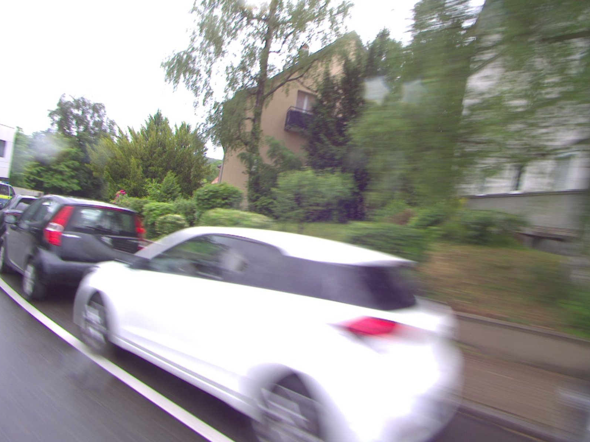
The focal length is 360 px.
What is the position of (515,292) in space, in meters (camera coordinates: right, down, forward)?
(3.69, 1.15, 5.86)

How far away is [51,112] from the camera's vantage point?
55866 mm

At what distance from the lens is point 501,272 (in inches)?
265

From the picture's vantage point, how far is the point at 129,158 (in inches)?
979

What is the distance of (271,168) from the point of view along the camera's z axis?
20.1m

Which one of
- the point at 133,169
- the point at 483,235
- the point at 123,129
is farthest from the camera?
the point at 123,129

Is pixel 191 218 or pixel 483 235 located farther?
pixel 191 218

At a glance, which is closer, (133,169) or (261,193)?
(261,193)

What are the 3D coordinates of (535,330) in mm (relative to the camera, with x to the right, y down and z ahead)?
(3169, 1392, 4596)

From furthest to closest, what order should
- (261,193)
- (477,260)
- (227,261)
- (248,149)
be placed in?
(248,149)
(261,193)
(477,260)
(227,261)

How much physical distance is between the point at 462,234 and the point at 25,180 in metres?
52.4

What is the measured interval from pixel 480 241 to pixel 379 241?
3723 mm

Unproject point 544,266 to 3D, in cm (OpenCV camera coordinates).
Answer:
(414, 74, 582)

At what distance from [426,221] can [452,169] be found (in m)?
3.49

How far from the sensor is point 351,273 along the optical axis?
2444 mm

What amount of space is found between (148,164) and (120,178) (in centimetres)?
198

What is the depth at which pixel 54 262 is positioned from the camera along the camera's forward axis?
17.8 feet

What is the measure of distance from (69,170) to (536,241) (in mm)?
54890

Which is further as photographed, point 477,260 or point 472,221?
point 472,221

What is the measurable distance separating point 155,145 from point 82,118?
35854 millimetres

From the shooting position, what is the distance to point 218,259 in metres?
3.03

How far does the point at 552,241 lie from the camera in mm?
10176

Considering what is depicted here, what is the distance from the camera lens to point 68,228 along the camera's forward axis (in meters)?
5.61
